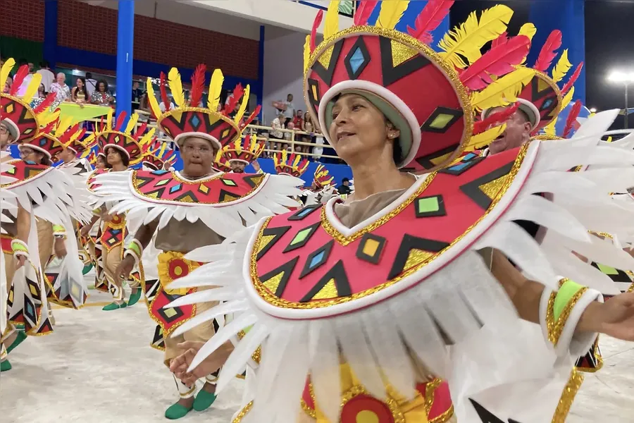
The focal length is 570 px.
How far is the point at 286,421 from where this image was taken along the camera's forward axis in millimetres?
1229

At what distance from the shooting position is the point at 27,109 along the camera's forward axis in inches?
134

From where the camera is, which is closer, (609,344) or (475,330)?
(475,330)

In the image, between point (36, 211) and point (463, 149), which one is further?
point (36, 211)

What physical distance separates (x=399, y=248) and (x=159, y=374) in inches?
124

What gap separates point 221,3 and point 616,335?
40.9 feet

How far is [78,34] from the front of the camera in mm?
14766

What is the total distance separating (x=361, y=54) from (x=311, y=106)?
0.29 m

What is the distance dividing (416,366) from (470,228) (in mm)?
329

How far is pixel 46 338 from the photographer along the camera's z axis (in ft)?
15.9

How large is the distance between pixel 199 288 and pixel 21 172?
4.56ft

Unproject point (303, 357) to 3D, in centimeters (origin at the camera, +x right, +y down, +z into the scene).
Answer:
(-3, 31, 119)

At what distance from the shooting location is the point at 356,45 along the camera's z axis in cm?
142

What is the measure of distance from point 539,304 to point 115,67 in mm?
15905

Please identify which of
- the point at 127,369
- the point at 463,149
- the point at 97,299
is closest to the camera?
the point at 463,149

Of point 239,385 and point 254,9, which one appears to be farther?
point 254,9

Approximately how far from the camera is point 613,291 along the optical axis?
47.4 inches

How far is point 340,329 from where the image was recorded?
45.9 inches

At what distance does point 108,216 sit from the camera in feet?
14.3

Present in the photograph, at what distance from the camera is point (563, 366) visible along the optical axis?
1171mm

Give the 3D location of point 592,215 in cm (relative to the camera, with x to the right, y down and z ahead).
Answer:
(56, 1, 115)

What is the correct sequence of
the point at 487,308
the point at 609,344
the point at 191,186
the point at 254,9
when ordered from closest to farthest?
1. the point at 487,308
2. the point at 191,186
3. the point at 609,344
4. the point at 254,9

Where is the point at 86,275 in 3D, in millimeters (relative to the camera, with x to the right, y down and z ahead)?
(-3445, 952, 8484)
